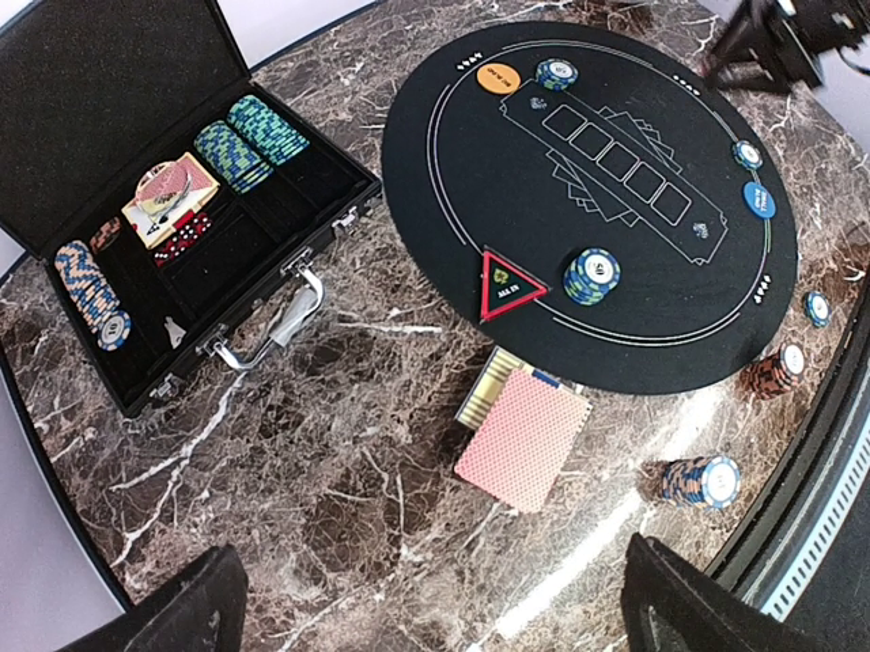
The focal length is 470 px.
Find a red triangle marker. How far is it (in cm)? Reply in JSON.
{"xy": [509, 285], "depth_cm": 38.8}
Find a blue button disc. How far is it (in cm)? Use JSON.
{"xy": [759, 200], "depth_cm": 42.6}
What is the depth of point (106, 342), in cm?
34.6
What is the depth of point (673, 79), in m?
0.48
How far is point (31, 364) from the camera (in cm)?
36.3
